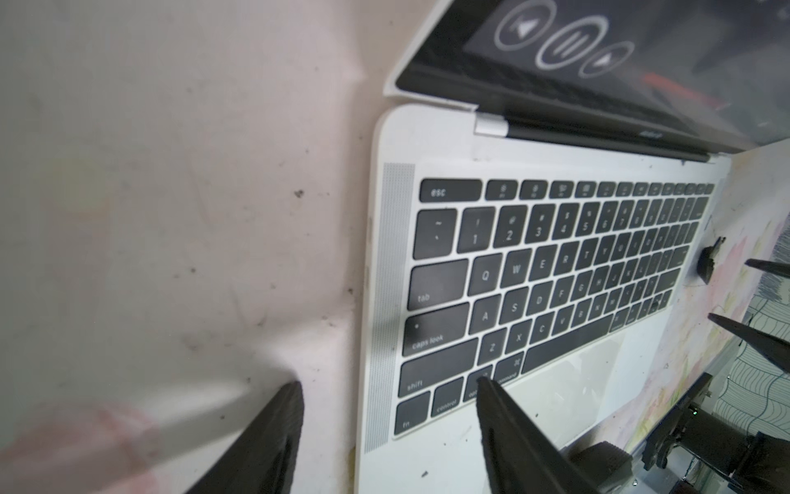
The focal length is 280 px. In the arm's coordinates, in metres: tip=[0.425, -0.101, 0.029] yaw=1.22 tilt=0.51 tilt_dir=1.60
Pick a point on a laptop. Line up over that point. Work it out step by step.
Laptop: pixel (549, 170)
Going straight down, the gripper lands at: (384, 387)
Offset right in the image ≈ 0.071 m
Offset up in the image ≈ 0.068 m
Image right, in the arm's axes = (cos(yaw), sin(yaw)) = (cos(1.22), sin(1.22)) = (0.344, 0.939)
Image up, in the arm's axes = (-sin(yaw), cos(yaw)) = (-0.939, 0.344)
Move = offset right × image right + offset up × image up = 0.071 × (0.344, 0.939) + 0.068 × (-0.939, 0.344) = (-0.039, 0.090) m
Target = tip + move = (0.425, -0.101) + (-0.039, 0.090) = (0.386, -0.011) m
Distance to move = √((-0.039)² + 0.090²) = 0.098 m
Already lined up (within 0.02 m)? 0.098 ≥ 0.02, so no
